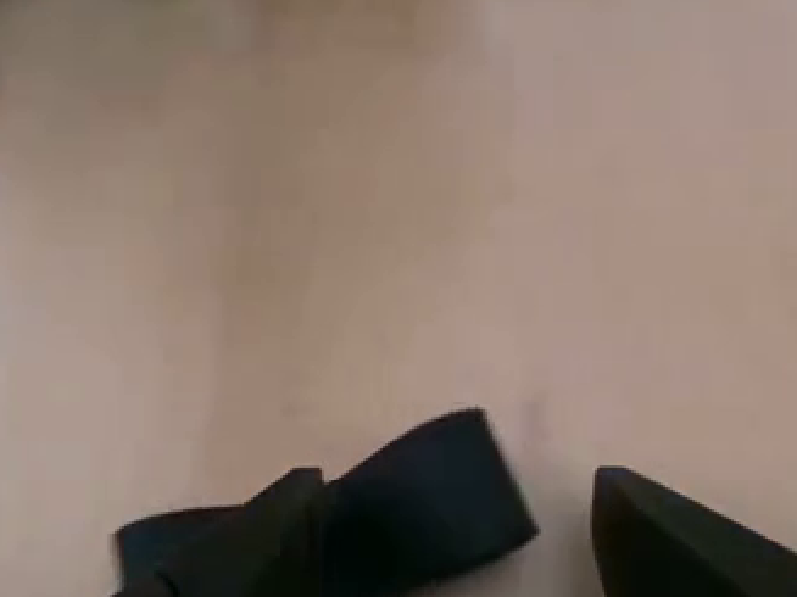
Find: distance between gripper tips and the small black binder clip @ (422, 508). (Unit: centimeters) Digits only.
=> 0.7
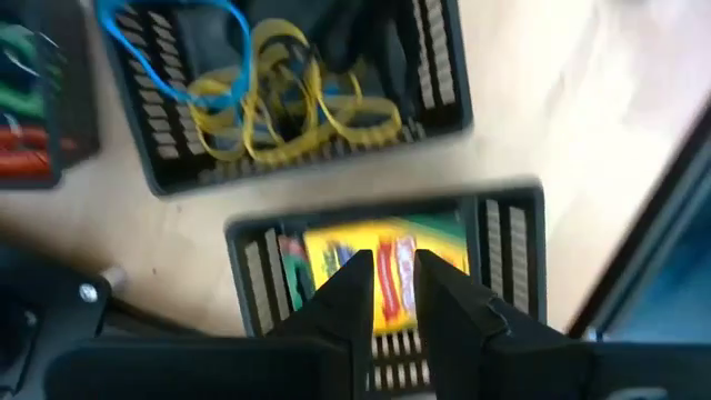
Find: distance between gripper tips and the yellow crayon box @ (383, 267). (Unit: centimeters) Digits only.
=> 11.6
